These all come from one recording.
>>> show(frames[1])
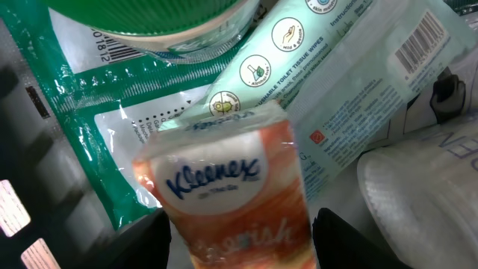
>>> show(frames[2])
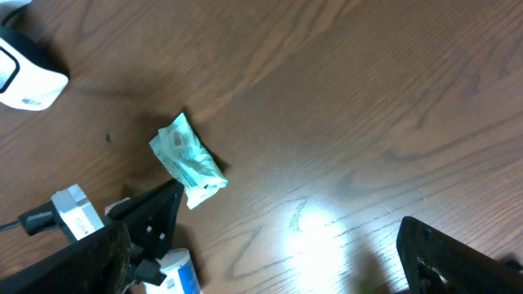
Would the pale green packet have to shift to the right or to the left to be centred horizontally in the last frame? right
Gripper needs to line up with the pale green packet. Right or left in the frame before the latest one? right
